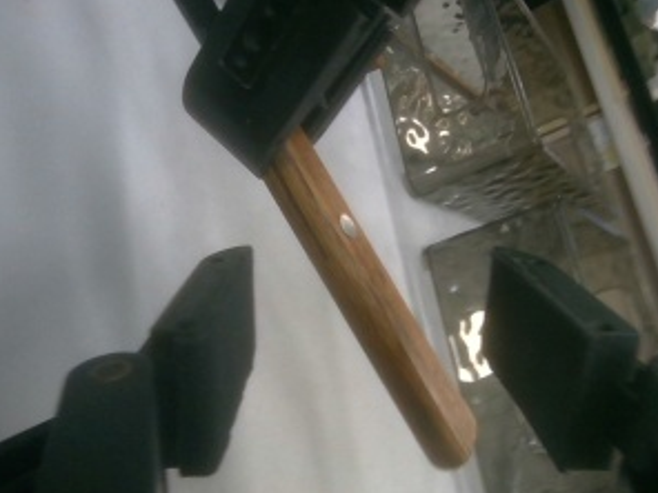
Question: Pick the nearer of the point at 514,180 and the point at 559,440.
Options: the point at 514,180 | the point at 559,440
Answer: the point at 559,440

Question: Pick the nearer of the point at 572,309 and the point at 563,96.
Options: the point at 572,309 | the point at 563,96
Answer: the point at 572,309

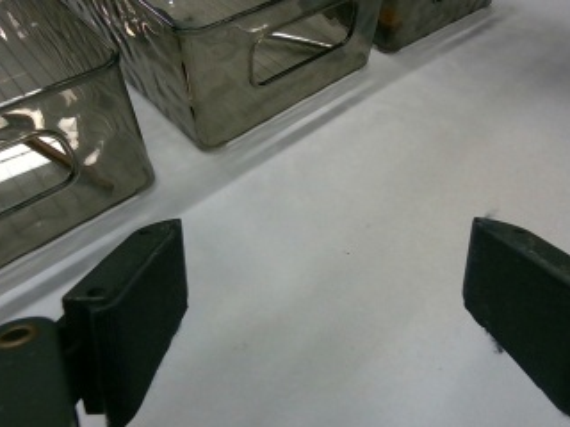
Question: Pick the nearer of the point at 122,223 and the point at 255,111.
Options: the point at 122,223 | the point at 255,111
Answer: the point at 122,223

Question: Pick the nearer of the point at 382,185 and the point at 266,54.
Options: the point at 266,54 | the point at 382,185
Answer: the point at 382,185

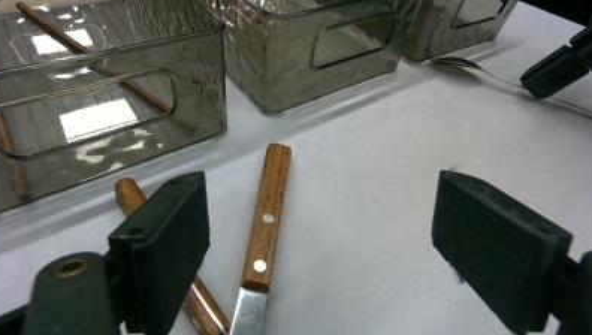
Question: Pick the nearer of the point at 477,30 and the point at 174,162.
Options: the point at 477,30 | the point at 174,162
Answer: the point at 174,162

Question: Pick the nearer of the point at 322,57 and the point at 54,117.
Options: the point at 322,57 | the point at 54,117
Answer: the point at 54,117

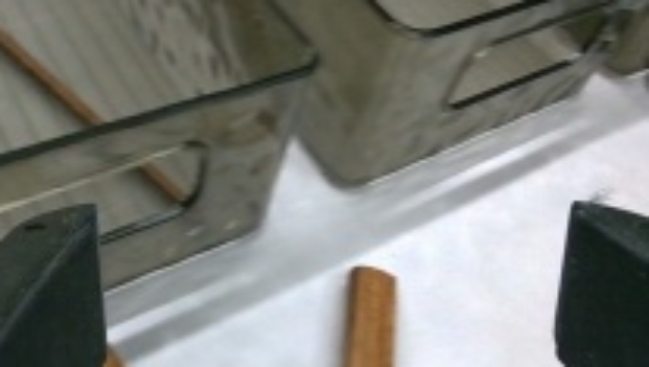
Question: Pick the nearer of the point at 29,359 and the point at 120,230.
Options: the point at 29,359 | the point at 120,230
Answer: the point at 29,359

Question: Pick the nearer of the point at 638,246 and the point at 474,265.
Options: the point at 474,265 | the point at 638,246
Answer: the point at 638,246

